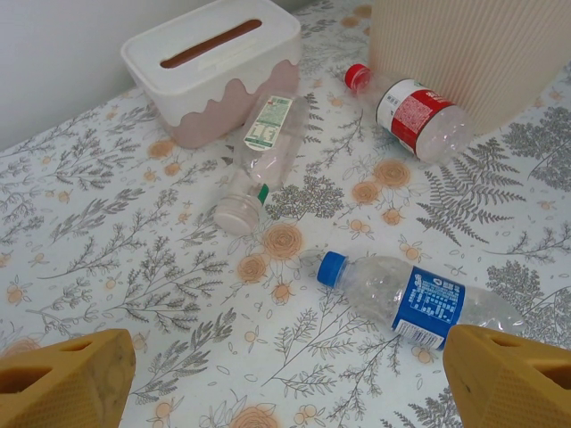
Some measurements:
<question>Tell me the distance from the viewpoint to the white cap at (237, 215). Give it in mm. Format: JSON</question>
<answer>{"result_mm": 333}</answer>
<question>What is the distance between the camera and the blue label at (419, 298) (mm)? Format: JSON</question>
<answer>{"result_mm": 266}</answer>
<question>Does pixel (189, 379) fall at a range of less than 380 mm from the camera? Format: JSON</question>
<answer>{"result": true}</answer>
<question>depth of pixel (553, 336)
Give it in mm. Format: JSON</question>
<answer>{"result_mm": 299}</answer>
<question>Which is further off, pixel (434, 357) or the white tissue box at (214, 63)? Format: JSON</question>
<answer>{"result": "white tissue box at (214, 63)"}</answer>
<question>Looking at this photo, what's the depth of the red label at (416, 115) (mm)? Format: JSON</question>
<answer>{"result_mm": 353}</answer>
